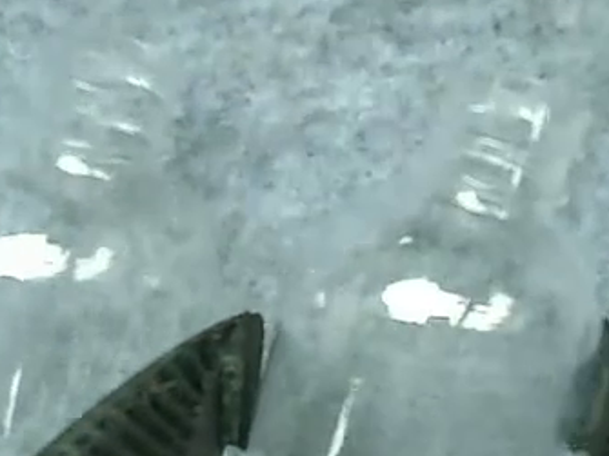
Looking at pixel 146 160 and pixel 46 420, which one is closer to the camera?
pixel 146 160

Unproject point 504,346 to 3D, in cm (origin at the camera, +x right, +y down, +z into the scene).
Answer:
(3.0, 1.7, 12.1)

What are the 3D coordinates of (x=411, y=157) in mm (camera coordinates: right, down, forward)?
(16, -11, 123)

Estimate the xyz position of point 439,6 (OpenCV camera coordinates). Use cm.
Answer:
(1.9, -3.2, 11.5)

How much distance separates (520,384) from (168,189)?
63 mm

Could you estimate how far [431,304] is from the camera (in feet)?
0.399

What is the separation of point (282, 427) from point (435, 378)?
0.083ft

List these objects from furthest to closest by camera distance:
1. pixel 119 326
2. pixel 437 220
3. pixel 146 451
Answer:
pixel 119 326
pixel 437 220
pixel 146 451

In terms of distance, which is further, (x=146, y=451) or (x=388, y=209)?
(x=388, y=209)

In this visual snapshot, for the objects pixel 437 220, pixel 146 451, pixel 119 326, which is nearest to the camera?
pixel 146 451

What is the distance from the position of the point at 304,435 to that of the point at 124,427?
0.037 m

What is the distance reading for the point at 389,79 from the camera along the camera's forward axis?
120 millimetres

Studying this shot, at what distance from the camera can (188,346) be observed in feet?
0.378

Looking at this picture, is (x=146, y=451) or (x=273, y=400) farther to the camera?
(x=273, y=400)

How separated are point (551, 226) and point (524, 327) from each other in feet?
0.052

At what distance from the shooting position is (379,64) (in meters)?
0.119

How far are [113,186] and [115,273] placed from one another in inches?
0.61

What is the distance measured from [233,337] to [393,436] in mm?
30

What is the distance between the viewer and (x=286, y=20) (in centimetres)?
12.0

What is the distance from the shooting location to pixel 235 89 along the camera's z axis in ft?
0.409

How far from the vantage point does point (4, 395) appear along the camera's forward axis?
6.02 inches

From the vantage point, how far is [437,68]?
118mm

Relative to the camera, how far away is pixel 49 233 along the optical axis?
14.0cm
